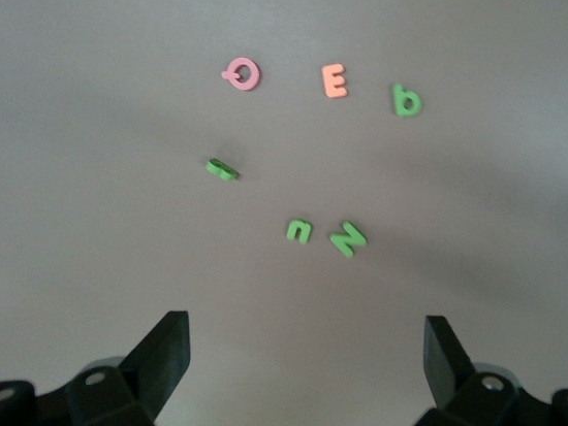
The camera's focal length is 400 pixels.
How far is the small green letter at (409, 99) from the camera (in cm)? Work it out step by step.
Real size ≈ 2.6 cm
Opposite edges: (393, 101), (419, 98)
Size in pixels = sqrt((419 - 393)^2 + (101 - 98)^2) = 26 px
Depth = focal length * real size / size in pixels = 400 * 2.6 / 26 = 40.0 cm
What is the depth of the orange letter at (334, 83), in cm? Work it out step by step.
Real size ≈ 3.3 cm
Opposite edges: (332, 64), (336, 97)
Size in pixels = sqrt((336 - 332)^2 + (97 - 64)^2) = 33 px
Depth = focal length * real size / size in pixels = 400 * 3.3 / 33 = 40.0 cm
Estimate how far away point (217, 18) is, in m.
0.408
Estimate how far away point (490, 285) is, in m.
0.448
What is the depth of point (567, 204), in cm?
42.0
